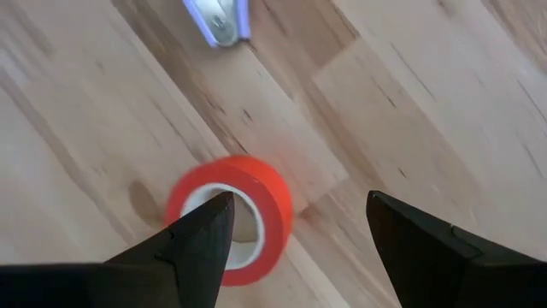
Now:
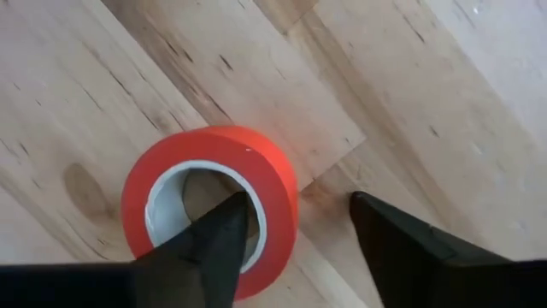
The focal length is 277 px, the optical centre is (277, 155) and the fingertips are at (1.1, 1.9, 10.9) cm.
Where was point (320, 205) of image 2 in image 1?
[314, 223]
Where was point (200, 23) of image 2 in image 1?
[231, 87]
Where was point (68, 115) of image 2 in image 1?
[137, 147]
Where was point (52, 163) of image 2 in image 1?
[121, 180]
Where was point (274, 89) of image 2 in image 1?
[282, 135]
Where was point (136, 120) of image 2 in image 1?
[182, 152]
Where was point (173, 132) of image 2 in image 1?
[208, 162]
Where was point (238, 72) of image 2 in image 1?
[256, 122]
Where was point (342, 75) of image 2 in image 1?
[332, 127]
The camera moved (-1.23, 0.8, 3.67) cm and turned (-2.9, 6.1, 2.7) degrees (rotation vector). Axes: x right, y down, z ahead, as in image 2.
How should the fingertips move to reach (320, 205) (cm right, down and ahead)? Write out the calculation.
In image 1: (314, 223)
Lens distortion: small
Corrected for the turn = (314, 223) rotated by (2.9, -6.1, -2.7) degrees = (287, 207)
Parallax in x = 287 − 320 = -33 px
Pixels from centre = 287 − 277 = 10 px
Depth = (focal length × move right − pixels from centre × move ahead) / parallax = (277 × (-1.23) − 10 × 3.67) / (-33) = (-340.71 − 36.7) / (-33) = -377.41 / (-33) = 11.4 cm
Right of the camera = (x − centre x) × depth / focal length = (320 − 277) × 11.4 / 277 = 1.8 cm
Down from the camera = (y − centre y) × depth / focal length = (205 − 155) × 11.4 / 277 = 2.1 cm
From the fingertips = (right, down, depth) − fingertips = (1.8, 2.1, 11.4) − (1.1, 1.9, 10.9) = (0.7, 0.2, 0.5) cm
If I closed now, would that point be between the fingertips? yes
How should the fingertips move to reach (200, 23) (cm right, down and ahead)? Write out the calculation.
In image 1: (231, 87)
Lens distortion: small
Corrected for the turn = (231, 87) rotated by (2.9, -6.1, -2.7) degrees = (196, 73)
Parallax in y = 73 − 23 = 50 px
Pixels from centre = 73 − 155 = -82 px
Depth = (focal length × move down − pixels from centre × move ahead) / parallax = (277 × 0.8 − (-82) × 3.67) / 50 = (221.6 − (-300.94)) / 50 = 522.54 / 50 = 10.5 cm
Right of the camera = (x − centre x) × depth / focal length = (200 − 277) × 10.5 / 277 = -2.9 cm
Down from the camera = (y − centre y) × depth / focal length = (23 − 155) × 10.5 / 277 = -5.0 cm
From the fingertips = (right, down, depth) − fingertips = (-2.9, -5.0, 10.5) − (1.1, 1.9, 10.9) = (-4.0, -6.9, -0.4) cm
If I closed now, would that point be between the fingertips? no
